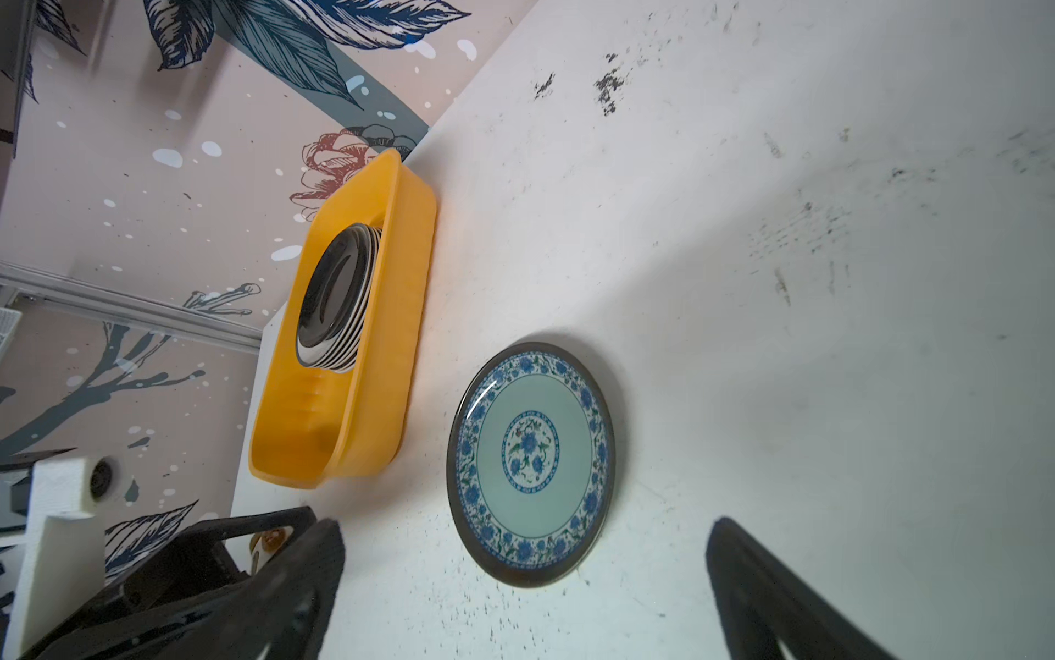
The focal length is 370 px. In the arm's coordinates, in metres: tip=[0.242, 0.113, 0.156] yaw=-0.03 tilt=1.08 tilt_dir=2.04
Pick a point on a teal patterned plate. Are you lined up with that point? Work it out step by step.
Teal patterned plate: at (533, 447)
Going straight down, the gripper lands at: (705, 517)
Error right in the image: about -0.111 m
Error up in the image: about 0.042 m
Image right, in the arm's axes = (cos(yaw), sin(yaw)) = (cos(-0.03), sin(-0.03)) = (1.000, -0.030)
Image up, in the arm's axes = (-sin(yaw), cos(yaw)) = (0.030, 1.000)
Move = error right * image right + error up * image up = -0.111 * (1.000, -0.030) + 0.042 * (0.030, 1.000) = (-0.110, 0.045) m
New position = tip + move = (0.242, 0.113) + (-0.110, 0.045) = (0.132, 0.158) m
Distance to move = sqrt((-0.110)^2 + 0.045^2) = 0.119 m
Lined up (within 0.02 m)? 0.119 >= 0.02, so no
